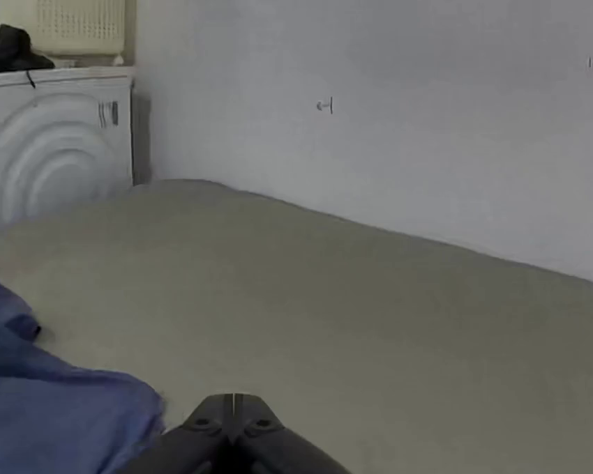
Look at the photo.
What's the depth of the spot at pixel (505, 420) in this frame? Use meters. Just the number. 0.373
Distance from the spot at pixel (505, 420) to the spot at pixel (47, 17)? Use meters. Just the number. 1.299
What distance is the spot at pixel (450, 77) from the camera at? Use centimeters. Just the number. 82.0
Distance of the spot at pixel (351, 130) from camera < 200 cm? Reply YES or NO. YES.
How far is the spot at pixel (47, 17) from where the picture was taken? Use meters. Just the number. 0.830
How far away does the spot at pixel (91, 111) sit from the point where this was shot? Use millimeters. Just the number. 973
